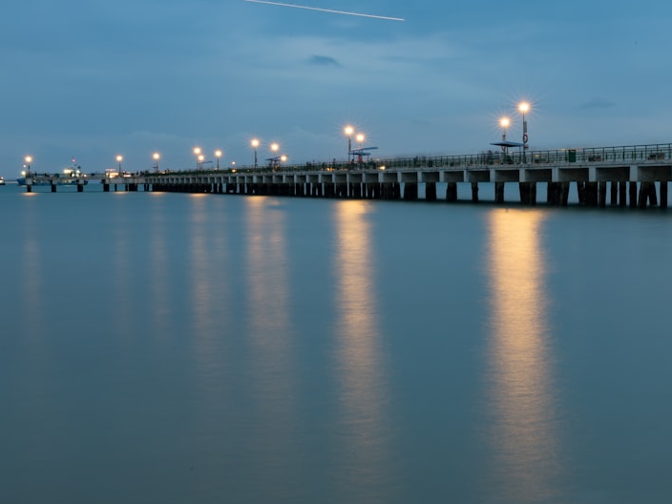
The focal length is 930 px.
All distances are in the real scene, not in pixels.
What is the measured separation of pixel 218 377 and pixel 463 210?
6361cm

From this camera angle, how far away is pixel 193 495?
8522mm

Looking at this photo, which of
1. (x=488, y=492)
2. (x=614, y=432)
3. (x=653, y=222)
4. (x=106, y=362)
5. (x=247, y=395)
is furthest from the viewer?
(x=653, y=222)

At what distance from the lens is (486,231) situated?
48.5 meters

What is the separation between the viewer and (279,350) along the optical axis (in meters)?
16.1

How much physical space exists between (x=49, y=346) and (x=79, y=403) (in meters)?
4.77

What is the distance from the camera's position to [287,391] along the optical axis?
12871 millimetres

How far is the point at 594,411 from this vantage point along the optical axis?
37.3 ft

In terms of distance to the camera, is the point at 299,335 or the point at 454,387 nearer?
the point at 454,387

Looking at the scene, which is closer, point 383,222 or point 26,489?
point 26,489

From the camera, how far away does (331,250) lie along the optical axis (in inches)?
1514

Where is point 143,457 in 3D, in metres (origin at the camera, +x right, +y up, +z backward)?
(-2.00, -2.14, -9.75)

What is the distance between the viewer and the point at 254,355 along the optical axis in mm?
15712

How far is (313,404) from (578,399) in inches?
136

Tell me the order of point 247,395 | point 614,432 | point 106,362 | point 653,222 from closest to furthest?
point 614,432 < point 247,395 < point 106,362 < point 653,222

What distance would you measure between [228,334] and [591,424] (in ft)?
29.0

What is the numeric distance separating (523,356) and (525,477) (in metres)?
6.45

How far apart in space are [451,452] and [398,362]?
5.10 m

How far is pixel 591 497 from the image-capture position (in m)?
8.20

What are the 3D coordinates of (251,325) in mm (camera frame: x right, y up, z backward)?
(-1735, -1505, -19243)

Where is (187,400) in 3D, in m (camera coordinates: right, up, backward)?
(-1.98, -1.98, -12.50)

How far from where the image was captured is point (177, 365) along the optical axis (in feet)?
49.4

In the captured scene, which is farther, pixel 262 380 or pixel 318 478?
pixel 262 380
